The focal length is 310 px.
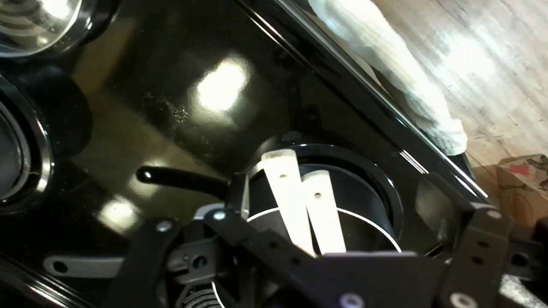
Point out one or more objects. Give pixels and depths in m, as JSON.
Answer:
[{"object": "dark pot", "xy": [359, 188], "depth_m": 0.349}]

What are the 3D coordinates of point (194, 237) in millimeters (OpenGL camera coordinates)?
(-29, -29, -112)

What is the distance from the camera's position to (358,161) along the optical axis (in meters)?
0.38

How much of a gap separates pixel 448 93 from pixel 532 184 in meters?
0.46

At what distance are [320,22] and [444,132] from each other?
220 millimetres

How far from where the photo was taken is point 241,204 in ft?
0.42

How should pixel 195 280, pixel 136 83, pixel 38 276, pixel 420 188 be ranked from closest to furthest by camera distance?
pixel 195 280
pixel 420 188
pixel 136 83
pixel 38 276

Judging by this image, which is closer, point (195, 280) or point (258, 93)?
point (195, 280)

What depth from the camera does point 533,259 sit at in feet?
0.37

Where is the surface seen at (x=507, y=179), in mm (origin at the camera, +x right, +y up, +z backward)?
(940, -98, -1274)

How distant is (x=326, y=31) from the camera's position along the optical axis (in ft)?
1.40

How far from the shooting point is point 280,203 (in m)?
0.26

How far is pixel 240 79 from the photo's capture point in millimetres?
350

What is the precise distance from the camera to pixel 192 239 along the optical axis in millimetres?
111

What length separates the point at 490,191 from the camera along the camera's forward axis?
1.37 metres

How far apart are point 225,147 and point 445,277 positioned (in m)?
0.33

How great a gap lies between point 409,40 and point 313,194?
3.557ft
